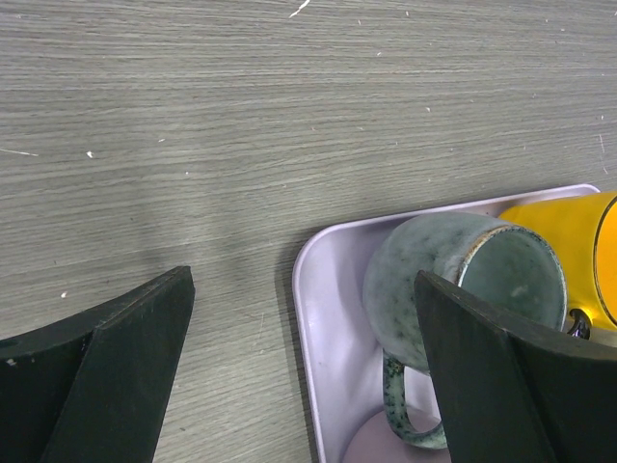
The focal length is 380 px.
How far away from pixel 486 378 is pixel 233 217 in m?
0.164

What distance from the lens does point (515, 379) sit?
0.078 metres

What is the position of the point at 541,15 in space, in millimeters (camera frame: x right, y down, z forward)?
(204, -191, 328)

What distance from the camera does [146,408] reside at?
0.106 m

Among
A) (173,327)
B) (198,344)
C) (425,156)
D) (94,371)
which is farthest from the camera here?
(425,156)

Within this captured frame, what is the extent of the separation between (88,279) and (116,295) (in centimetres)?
1.6

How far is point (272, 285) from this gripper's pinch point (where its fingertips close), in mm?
84

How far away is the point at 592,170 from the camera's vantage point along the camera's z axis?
350mm

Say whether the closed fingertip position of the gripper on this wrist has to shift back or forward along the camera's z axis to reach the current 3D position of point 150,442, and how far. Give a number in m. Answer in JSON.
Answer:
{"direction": "back", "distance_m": 0.040}

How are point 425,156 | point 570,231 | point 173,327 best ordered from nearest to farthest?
point 173,327 → point 570,231 → point 425,156

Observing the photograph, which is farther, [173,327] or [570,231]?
[570,231]

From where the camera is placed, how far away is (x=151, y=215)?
0.205m

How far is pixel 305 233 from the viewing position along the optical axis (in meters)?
0.239

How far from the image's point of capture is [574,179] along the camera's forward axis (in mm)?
340

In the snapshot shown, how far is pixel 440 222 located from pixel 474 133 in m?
0.134

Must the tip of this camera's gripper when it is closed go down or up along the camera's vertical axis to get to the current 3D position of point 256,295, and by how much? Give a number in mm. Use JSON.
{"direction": "down", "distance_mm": 20}

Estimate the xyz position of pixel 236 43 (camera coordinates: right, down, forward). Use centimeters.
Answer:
(-4.3, -11.3, 22.5)

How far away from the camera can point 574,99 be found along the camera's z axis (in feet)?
1.123

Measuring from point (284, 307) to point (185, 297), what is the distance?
0.102 meters

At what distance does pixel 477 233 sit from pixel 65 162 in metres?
0.208

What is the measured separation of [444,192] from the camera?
28.3 centimetres

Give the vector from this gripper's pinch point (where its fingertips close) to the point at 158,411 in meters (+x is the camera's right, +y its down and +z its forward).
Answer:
(-0.044, 0.038, -0.035)

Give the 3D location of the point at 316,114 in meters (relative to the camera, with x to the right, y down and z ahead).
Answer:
(0.005, -0.077, 0.244)

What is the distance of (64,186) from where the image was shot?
0.622ft

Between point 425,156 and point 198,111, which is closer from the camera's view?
point 198,111

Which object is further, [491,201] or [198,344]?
[491,201]

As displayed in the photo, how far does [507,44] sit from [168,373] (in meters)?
0.349
